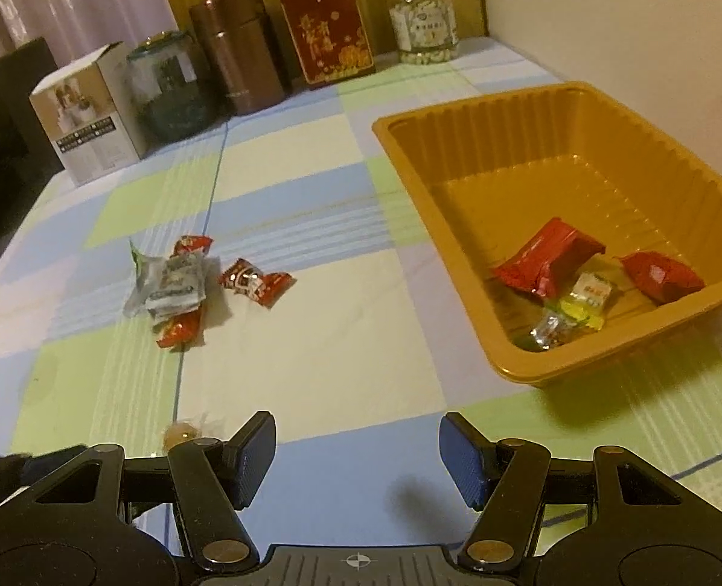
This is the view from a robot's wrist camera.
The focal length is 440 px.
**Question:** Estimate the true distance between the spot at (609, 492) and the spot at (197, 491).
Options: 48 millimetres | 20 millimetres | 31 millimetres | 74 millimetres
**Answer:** 74 millimetres

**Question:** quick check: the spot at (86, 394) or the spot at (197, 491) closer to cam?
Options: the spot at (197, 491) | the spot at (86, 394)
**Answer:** the spot at (197, 491)

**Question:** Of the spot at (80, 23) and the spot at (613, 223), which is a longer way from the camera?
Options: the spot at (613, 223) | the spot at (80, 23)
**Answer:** the spot at (80, 23)

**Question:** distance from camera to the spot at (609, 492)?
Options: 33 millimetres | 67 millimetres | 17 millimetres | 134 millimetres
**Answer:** 67 millimetres

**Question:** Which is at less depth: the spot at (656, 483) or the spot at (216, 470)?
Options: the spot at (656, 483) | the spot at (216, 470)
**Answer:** the spot at (656, 483)

